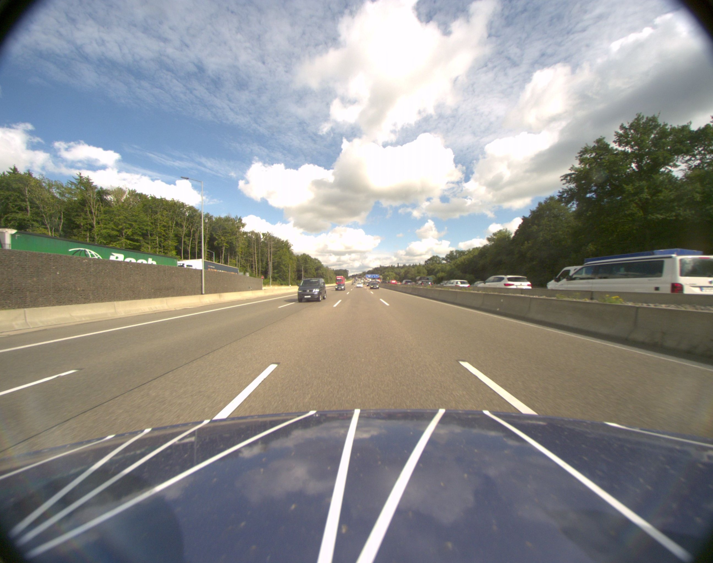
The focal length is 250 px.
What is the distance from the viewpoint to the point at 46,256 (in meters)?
13.4

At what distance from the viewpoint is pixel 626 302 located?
7079 mm

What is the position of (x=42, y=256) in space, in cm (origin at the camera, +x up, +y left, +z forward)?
(147, 1663, 1322)

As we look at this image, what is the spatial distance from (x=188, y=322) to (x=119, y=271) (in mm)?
10900

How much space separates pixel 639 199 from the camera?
121 ft

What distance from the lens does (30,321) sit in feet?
32.3

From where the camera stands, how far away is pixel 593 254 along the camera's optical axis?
45.3 meters

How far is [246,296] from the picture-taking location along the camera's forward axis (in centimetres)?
2825

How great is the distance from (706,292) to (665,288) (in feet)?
2.68

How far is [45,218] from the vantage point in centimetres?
6440

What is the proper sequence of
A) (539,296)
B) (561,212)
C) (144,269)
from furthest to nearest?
(561,212), (144,269), (539,296)

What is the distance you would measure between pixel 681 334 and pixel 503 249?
7517 centimetres

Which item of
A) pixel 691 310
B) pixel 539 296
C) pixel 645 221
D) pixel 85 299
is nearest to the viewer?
pixel 691 310

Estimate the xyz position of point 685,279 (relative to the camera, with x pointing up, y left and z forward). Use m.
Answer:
(0.14, -9.42, 7.21)

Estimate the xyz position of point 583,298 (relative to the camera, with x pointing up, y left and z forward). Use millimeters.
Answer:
(-470, -7647, 8502)

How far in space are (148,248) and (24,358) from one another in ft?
280

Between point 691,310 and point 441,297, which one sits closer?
point 691,310

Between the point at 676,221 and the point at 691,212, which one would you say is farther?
the point at 676,221

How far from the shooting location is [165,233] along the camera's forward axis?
78.4 m

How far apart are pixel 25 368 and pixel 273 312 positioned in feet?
31.4

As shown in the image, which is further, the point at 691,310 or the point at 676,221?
the point at 676,221

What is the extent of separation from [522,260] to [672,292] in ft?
230

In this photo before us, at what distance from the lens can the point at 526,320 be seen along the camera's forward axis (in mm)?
9087
